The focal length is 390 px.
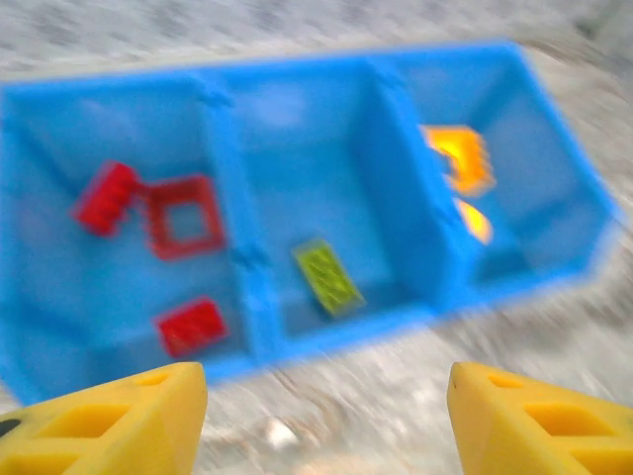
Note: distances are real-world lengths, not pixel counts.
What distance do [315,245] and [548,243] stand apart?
0.23 meters

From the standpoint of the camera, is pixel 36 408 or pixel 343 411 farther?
pixel 343 411

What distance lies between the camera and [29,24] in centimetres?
39.4

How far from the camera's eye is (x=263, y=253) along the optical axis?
10.15 inches

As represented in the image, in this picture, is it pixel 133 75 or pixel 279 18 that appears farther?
pixel 279 18

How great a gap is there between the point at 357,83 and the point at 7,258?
0.30 m

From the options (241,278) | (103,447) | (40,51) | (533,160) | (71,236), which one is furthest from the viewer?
(40,51)

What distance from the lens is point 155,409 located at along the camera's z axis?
68 mm

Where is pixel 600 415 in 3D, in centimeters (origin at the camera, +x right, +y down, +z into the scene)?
(4.7, 3.0, 6.4)

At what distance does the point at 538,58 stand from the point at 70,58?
0.62 meters

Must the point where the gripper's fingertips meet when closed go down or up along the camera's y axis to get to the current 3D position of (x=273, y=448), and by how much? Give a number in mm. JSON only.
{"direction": "down", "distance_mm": 136}

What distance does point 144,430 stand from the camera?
64 mm

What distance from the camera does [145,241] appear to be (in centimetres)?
35.9

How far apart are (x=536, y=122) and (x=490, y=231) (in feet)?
0.39

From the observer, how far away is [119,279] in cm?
34.2

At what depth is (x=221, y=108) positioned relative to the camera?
30.0 cm

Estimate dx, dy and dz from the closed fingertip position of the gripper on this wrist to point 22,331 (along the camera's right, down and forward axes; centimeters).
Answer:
(-18.0, 2.0, 13.6)

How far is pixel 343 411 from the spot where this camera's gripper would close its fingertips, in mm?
265

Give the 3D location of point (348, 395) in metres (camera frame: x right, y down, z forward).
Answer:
(0.024, 0.137, 0.338)

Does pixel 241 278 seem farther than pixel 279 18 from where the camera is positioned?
No

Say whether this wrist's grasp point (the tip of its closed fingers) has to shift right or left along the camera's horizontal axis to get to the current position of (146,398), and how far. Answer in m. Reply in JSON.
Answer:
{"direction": "left", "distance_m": 0.033}

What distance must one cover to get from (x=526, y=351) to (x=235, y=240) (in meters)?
0.31

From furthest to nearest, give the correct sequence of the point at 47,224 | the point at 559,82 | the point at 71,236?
the point at 559,82 → the point at 71,236 → the point at 47,224

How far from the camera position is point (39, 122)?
0.961 ft

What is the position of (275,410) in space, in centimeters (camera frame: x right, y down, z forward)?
(-3.9, 14.4, 32.4)

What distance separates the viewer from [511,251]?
41.6 centimetres

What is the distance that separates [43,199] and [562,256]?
17.77 inches
